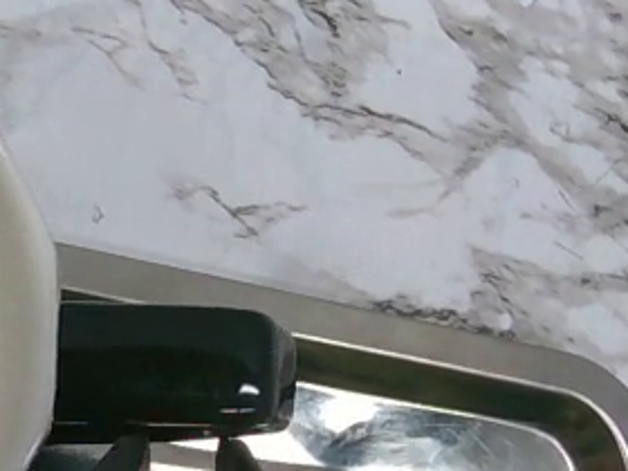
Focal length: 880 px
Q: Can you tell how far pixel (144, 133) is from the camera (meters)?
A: 0.221
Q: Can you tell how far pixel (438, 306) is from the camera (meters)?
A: 0.242
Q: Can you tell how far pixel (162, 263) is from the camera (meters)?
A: 0.205
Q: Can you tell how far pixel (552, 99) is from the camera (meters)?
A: 0.272
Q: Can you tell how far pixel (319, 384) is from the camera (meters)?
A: 0.222
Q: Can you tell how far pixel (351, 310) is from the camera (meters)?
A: 0.220
